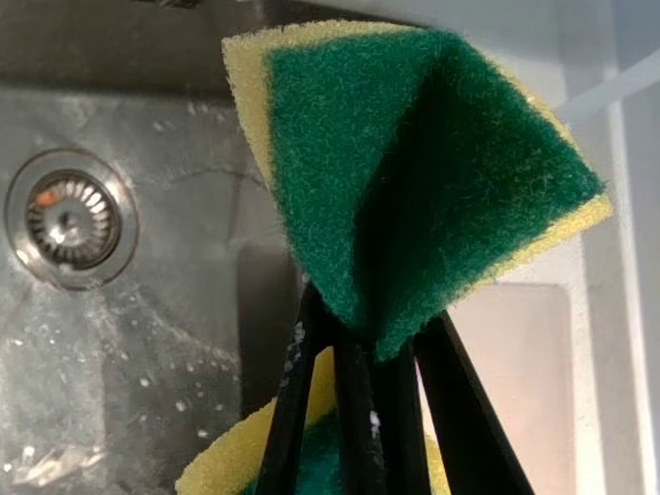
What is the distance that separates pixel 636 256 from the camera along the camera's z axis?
634mm

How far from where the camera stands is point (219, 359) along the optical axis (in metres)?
0.65

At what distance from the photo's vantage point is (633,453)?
0.63 meters

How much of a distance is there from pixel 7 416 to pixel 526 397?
1.354ft

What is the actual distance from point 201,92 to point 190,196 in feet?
0.30

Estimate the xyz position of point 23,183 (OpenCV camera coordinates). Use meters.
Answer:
(-0.239, -0.049, 0.580)

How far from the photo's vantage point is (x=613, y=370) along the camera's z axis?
24.99 inches

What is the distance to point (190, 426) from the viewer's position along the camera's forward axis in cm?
62.6

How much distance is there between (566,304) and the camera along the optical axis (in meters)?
0.64

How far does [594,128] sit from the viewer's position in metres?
0.65

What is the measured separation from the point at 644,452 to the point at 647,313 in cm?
11.8

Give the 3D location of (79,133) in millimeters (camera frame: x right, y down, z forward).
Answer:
(-204, -92, 611)

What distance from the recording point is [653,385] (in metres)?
0.63

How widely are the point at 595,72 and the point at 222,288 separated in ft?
1.21

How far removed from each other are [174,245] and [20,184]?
135 millimetres

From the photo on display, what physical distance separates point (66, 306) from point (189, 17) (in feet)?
0.79

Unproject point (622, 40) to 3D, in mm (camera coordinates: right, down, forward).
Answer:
(241, -168, 639)

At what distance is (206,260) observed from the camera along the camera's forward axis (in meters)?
0.66
